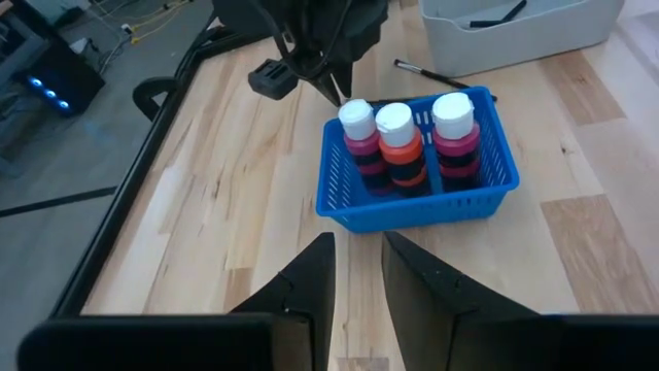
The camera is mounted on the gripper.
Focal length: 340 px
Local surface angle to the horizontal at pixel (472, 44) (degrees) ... 83
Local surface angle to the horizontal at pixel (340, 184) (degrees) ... 78
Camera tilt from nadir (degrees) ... 42
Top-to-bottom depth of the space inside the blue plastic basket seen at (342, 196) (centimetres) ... 6
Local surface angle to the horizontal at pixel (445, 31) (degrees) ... 80
